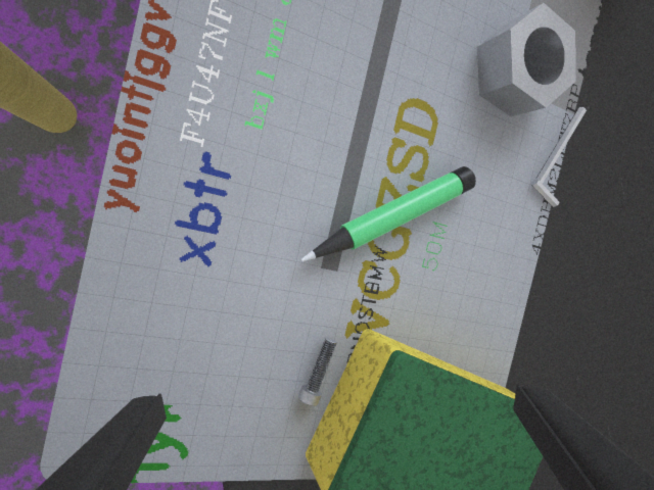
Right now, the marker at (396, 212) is 0.086 m from the gripper tips.
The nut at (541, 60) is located 0.185 m from the end effector's fingertips.
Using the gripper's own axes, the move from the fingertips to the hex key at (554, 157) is 0.116 m to the right, 0.055 m up and 0.120 m forward.
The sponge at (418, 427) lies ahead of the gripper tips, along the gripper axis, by 0.036 m.
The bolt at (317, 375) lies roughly 0.061 m from the fingertips.
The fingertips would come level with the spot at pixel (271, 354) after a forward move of 0.054 m.
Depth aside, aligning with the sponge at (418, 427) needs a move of 0.033 m to the right and 0.043 m down.
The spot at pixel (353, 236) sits 0.071 m from the gripper's fingertips.
